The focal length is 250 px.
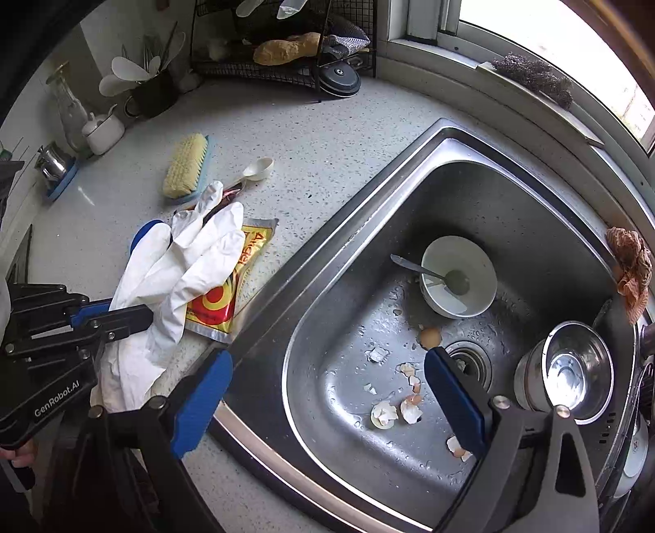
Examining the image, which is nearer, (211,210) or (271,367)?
(271,367)

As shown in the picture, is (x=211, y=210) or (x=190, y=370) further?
(x=211, y=210)

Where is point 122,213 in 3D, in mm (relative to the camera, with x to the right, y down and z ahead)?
(-254, -80, 220)

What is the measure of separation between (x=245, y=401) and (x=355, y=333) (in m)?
0.223

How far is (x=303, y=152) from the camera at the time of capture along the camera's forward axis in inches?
9.13

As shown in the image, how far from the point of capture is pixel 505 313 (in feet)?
1.136

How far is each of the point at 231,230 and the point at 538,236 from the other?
36.1cm

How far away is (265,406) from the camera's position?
0.143 meters

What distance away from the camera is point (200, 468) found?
120mm

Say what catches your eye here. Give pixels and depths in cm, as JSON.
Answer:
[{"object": "red-and-yellow foil packet", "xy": [229, 287], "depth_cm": 16.5}, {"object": "spoon", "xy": [426, 271], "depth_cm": 32.2}]

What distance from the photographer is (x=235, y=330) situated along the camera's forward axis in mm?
158

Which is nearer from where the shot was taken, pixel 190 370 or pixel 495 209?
pixel 190 370

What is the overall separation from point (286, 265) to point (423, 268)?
0.213 meters

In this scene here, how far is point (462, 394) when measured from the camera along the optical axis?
7.2 cm

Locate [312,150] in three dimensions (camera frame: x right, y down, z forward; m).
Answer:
(-0.017, -0.133, 0.233)

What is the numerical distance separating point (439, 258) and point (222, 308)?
302 millimetres

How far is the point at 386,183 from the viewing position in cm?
21.0

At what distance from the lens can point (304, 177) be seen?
216 millimetres
